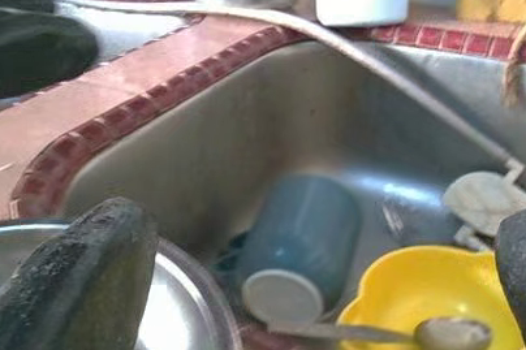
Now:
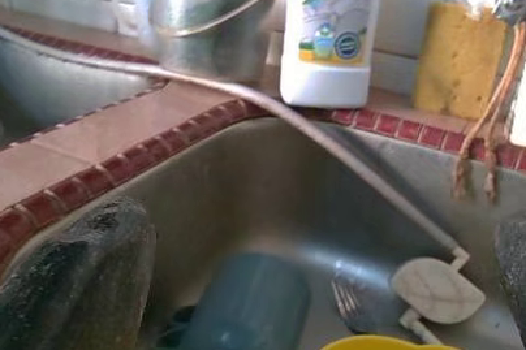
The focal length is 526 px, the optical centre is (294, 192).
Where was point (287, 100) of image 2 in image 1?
[324, 22]
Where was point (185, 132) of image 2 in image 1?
[226, 59]
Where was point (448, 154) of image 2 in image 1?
[496, 61]
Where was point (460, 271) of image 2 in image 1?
[515, 183]
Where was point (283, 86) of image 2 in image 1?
[319, 8]
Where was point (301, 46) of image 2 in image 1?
out of view
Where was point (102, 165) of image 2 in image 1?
[147, 94]
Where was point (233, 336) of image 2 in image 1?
[288, 252]
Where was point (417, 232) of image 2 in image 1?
[467, 146]
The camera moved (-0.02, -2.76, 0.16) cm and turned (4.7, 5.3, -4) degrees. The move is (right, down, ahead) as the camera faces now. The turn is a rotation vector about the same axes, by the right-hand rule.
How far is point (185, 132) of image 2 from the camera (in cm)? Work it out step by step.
In image 1: (226, 59)
Lens distortion: small
Without the rotation = (226, 59) rotated by (-4.7, -5.3, 4) degrees = (185, 96)
Parallax in y = 96 − 132 = -36 px
Pixels from centre = 96 − 192 = -96 px
Depth = (focal length × move down − pixels from centre × move ahead) ÷ parallax = (526 × (-2.76) − (-96) × 0.16) ÷ (-36) = (-1451.76 − (-15.36)) ÷ (-36) = -1436.4 ÷ (-36) = 39.9 cm
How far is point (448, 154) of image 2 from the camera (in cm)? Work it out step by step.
In image 1: (496, 61)
Lens distortion: small
Without the rotation = (496, 61) rotated by (-4.7, -5.3, 4) degrees = (446, 121)
Parallax in y = 121 − 154 = -33 px
Pixels from centre = 121 − 192 = -71 px
Depth = (focal length × move down − pixels from centre × move ahead) ÷ parallax = (526 × (-2.76) − (-71) × 0.16) ÷ (-33) = (-1451.76 − (-11.36)) ÷ (-33) = -1440.4 ÷ (-33) = 43.6 cm
